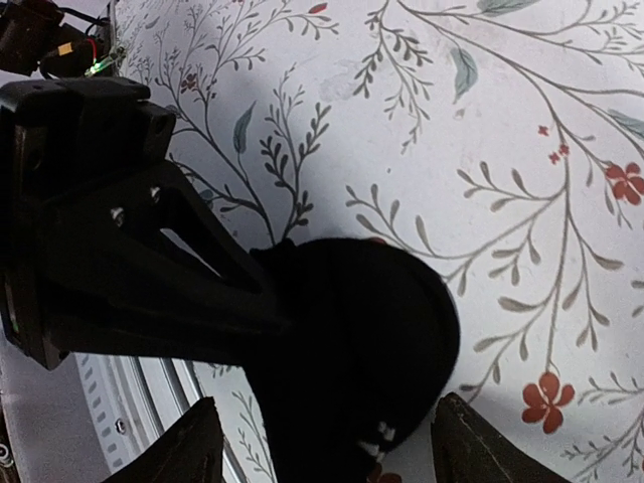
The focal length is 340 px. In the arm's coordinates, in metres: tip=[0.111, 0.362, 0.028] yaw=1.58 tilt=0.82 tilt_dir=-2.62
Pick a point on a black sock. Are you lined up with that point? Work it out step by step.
Black sock: at (362, 332)
Going straight down, the gripper lands at: (340, 408)
Error right in the picture ≈ 0.008 m
Error up in the picture ≈ 0.025 m
Picture right, in the arm's axes = (cos(yaw), sin(yaw)) = (cos(1.58), sin(1.58)) = (-0.009, 1.000)
Picture up, in the arm's axes = (-sin(yaw), cos(yaw)) = (-1.000, -0.009)
Move = error right × picture right + error up × picture up = 0.008 × (-0.009, 1.000) + 0.025 × (-1.000, -0.009) = (-0.025, 0.008) m
Goal = tip + move = (0.111, 0.362) + (-0.025, 0.008) = (0.086, 0.370) m
Distance to move = √((-0.025)² + 0.008²) = 0.026 m
Lined up (within 0.02 m)? 0.026 ≥ 0.02, so no
